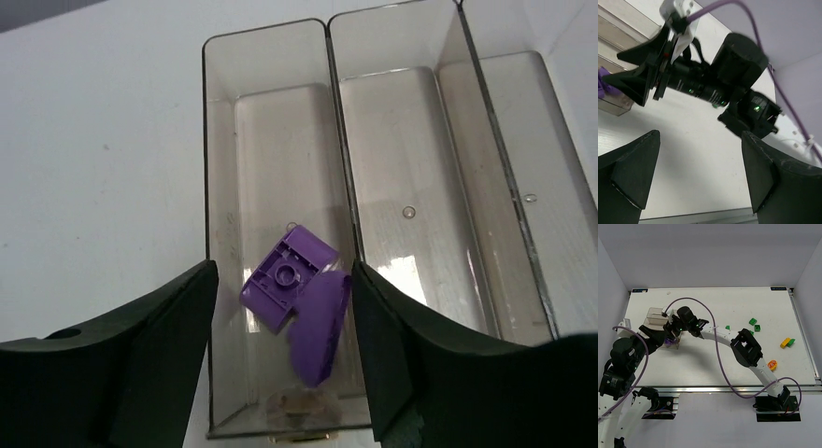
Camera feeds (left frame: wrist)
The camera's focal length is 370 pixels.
Ignoring left-right and up-down, how far ahead of the fingers along the approach axis is the containers at (280,141)? Roughly is fine.
=> ~0.14 m.
